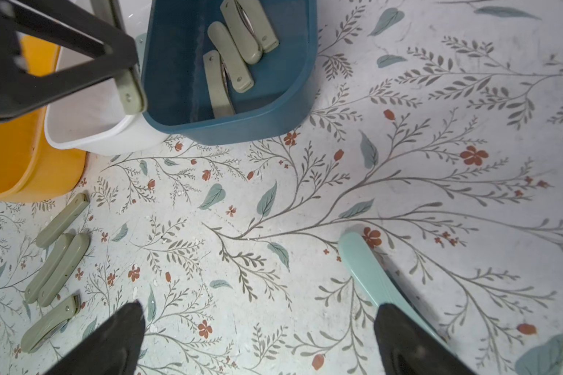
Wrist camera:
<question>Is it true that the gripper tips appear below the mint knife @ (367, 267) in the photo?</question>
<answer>Yes.</answer>
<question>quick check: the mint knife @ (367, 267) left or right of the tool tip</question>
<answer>Right.</answer>
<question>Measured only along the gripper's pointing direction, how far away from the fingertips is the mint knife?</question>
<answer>7.1 centimetres.</answer>
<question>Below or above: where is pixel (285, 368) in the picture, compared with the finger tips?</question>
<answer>Below.</answer>
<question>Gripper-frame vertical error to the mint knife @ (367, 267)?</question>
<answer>Down: 4.6 centimetres.</answer>
